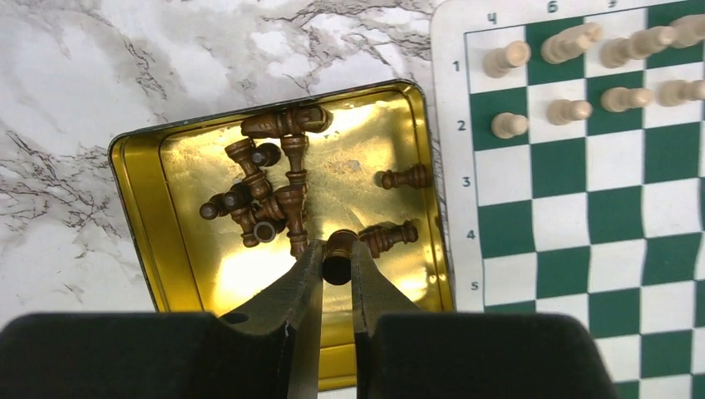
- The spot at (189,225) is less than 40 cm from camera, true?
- yes
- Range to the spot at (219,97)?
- 23.5 cm
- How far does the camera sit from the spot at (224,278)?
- 25.4 cm
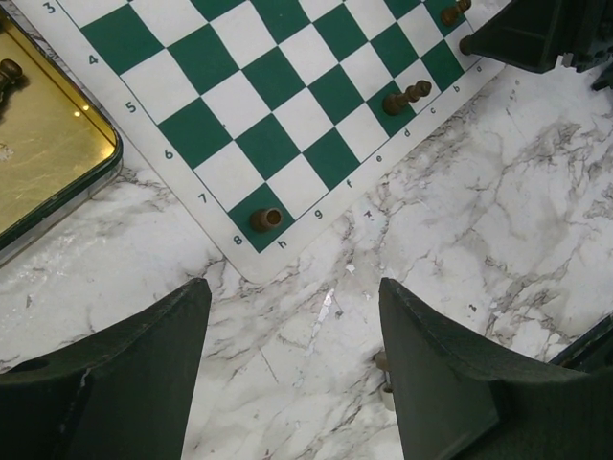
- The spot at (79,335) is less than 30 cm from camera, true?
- yes
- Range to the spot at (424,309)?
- 11.1 cm
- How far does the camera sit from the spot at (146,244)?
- 27.2 cm
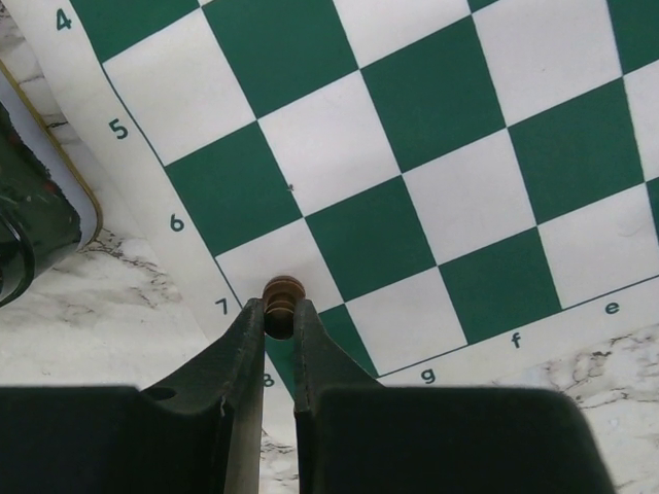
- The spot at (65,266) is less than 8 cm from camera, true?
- no
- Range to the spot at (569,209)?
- 16.0 cm
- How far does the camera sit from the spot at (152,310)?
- 17.3 cm
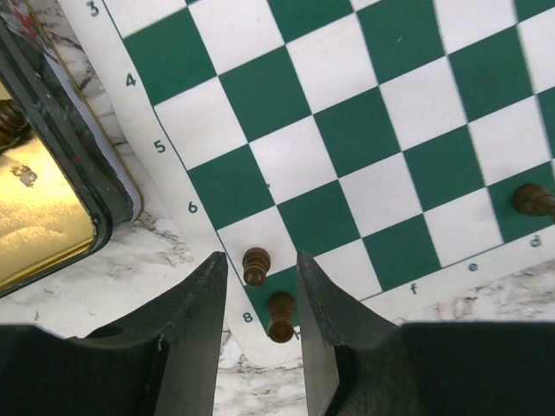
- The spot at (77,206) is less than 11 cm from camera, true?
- no
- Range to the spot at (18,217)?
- 21.0 cm
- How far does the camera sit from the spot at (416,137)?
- 20.0 cm
